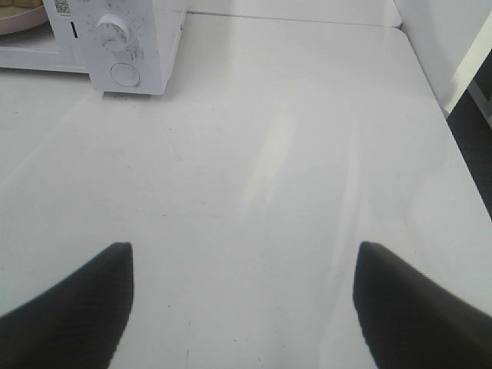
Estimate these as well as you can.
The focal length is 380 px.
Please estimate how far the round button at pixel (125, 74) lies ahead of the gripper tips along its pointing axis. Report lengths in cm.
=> 40
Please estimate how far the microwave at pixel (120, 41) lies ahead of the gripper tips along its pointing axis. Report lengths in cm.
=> 36
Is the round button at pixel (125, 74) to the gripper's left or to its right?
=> left
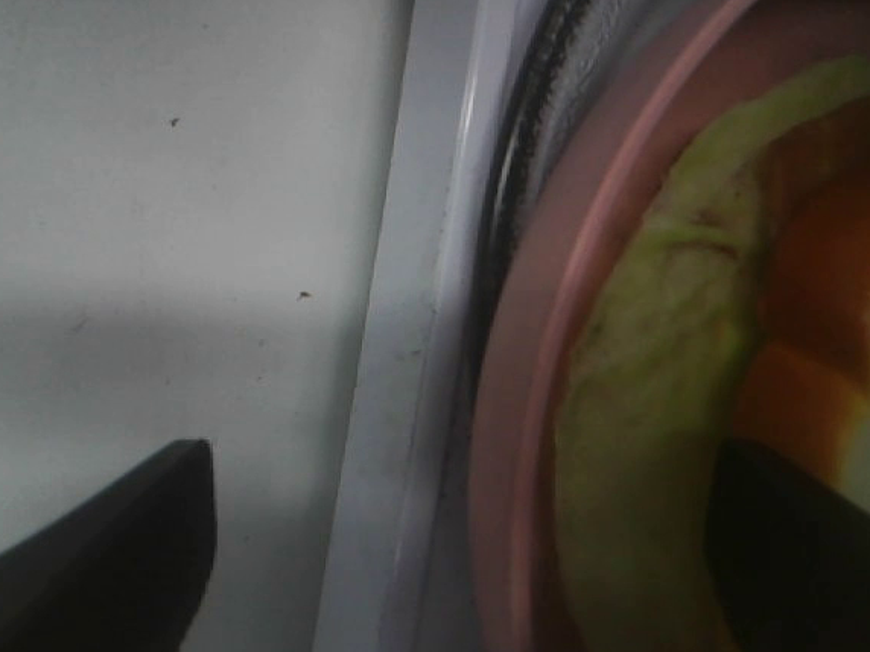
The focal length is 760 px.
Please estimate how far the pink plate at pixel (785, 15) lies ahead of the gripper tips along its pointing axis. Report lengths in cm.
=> 4
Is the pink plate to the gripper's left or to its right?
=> right
